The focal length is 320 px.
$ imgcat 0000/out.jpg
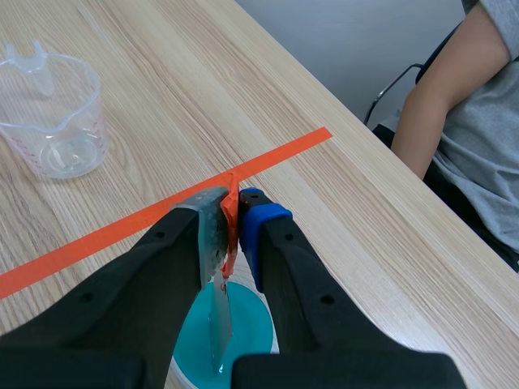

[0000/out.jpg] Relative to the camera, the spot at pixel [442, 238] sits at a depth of 385 millimeters.
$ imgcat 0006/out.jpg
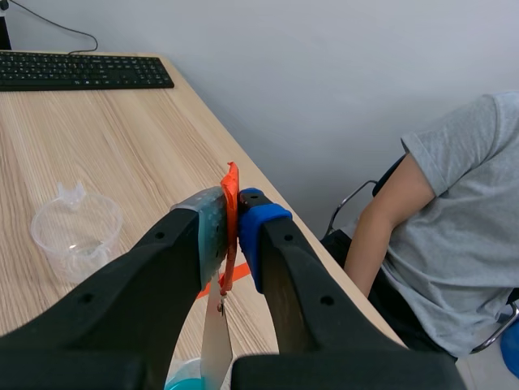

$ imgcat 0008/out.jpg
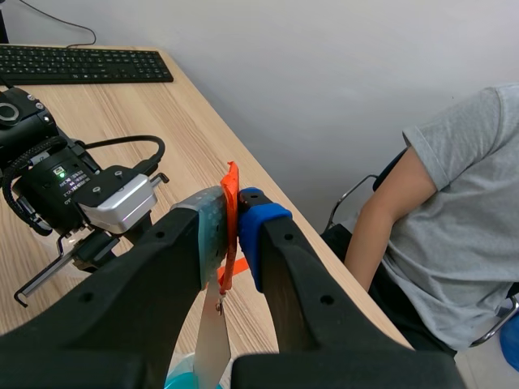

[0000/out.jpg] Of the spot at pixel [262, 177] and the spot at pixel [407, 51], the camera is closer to the spot at pixel [262, 177].
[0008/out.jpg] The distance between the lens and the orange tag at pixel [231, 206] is 120 millimeters.
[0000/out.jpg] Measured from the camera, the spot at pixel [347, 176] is 403 millimeters away.
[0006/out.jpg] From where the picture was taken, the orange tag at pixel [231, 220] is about 123 millimeters away.
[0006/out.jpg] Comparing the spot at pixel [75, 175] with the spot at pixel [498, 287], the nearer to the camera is the spot at pixel [75, 175].
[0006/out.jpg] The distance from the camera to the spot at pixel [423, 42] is 757 millimeters.
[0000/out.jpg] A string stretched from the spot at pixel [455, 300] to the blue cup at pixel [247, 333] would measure 238 millimeters.
